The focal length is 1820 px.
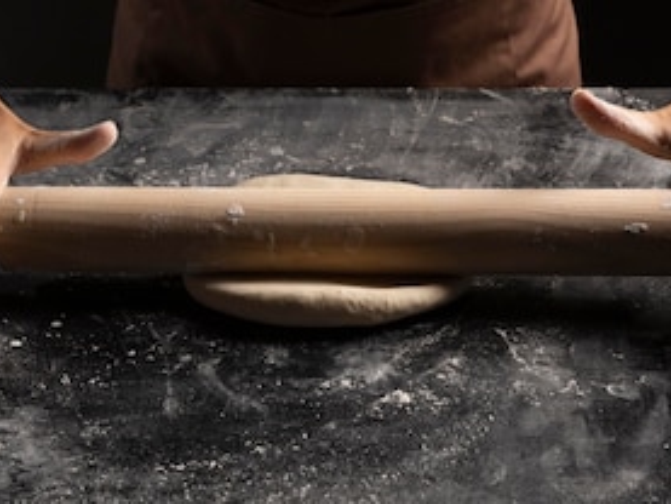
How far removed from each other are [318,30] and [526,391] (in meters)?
0.55

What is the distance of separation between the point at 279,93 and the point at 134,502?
2.05ft

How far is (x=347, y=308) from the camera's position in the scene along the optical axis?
1.34 m

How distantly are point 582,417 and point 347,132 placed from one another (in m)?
0.46

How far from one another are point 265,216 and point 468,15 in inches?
18.3

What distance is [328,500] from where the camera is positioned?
1.16m

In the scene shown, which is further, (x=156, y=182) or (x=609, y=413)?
(x=156, y=182)

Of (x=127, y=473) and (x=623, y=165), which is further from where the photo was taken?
(x=623, y=165)

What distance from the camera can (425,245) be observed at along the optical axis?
53.8 inches

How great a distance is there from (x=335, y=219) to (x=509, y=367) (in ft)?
0.56

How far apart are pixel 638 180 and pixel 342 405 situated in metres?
0.43

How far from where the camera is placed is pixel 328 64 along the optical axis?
5.68 feet

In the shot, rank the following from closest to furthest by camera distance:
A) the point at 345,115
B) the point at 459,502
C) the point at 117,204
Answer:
the point at 459,502
the point at 117,204
the point at 345,115

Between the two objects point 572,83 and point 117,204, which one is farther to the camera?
point 572,83

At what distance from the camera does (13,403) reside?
124cm

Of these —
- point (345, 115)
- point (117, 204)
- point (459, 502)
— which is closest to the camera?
point (459, 502)

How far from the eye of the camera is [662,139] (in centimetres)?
146

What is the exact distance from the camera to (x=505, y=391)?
128 cm

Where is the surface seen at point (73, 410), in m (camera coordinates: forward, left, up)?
(1.24, 0.18, -0.11)

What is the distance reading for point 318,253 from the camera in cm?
137

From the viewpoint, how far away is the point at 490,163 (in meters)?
1.58

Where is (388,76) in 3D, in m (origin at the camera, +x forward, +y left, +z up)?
(1.75, -0.05, 0.17)

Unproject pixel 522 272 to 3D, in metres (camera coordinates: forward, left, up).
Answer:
(1.39, -0.14, -0.02)
